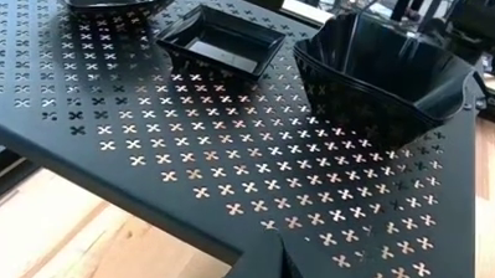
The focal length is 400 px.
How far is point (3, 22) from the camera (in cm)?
22.8
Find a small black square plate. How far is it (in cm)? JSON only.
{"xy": [214, 40], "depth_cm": 25.1}
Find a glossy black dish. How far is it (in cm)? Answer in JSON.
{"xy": [357, 86], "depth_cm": 19.2}
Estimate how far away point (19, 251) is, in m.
0.294
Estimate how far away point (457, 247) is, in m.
0.168
